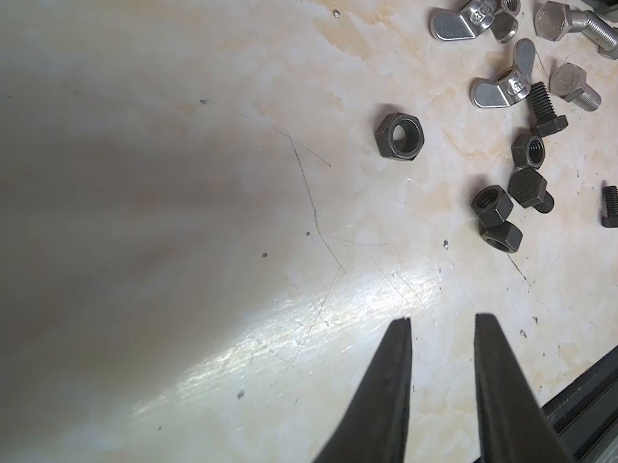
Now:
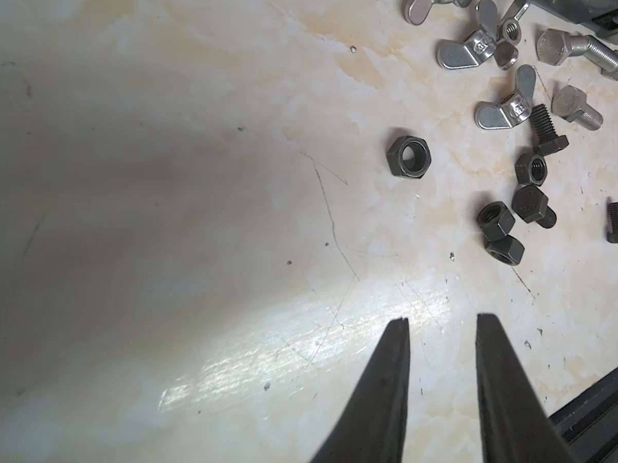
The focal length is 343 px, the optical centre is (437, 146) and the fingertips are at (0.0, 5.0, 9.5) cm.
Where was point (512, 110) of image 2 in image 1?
[510, 88]
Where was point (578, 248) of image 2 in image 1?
[574, 233]
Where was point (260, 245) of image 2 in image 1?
[231, 236]
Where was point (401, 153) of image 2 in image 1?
[391, 132]
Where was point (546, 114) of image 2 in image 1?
[544, 93]
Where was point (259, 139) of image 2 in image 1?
[226, 114]
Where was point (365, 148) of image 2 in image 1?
[350, 126]
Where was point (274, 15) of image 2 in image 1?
out of view
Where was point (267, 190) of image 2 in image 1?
[237, 172]
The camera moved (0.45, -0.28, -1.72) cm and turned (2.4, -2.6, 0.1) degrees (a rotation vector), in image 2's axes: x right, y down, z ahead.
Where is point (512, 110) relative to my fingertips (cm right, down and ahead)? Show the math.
Match in image 1: (510, 88)
Lens distortion: small
Without the rotation = (510, 88) rotated by (-2.4, 2.6, -0.1) degrees = (526, 102)
Parallax in x = 526 - 512 = 14 px
Pixels from centre = 526 - 437 = 89 px
Depth = (focal length × move right - pixels from centre × move ahead) / parallax = (343 × 0.45 - 89 × (-1.72)) / 14 = (154.35 - (-153.08)) / 14 = 307.43 / 14 = 22.0 cm
Right of the camera = (x - centre x) × depth / focal length = (512 - 437) × 22.0 / 343 = 4.8 cm
Down from the camera = (y - centre y) × depth / focal length = (110 - 146) × 22.0 / 343 = -2.3 cm
From the fingertips = (right, down, depth) - fingertips = (4.8, -2.3, 22.0) - (0.0, 5.0, 9.5) = (4.8, -7.3, 12.5) cm
Between the fingers? no
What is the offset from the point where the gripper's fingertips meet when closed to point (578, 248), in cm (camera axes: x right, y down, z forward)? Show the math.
Match in image 1: (574, 233)
Lens distortion: small
Without the rotation = (574, 233) rotated by (-2.4, 2.6, -0.1) degrees = (594, 250)
Parallax in x = 594 - 578 = 16 px
Pixels from centre = 594 - 437 = 157 px
Depth = (focal length × move right - pixels from centre × move ahead) / parallax = (343 × 0.45 - 157 × (-1.72)) / 16 = (154.35 - (-270.04)) / 16 = 424.39 / 16 = 26.5 cm
Right of the camera ≈ 11.0 cm
Down from the camera ≈ 7.4 cm
From the fingertips = (right, down, depth) - fingertips = (11.0, 7.4, 26.5) - (0.0, 5.0, 9.5) = (11.0, 2.4, 17.0) cm
Between the fingers? no
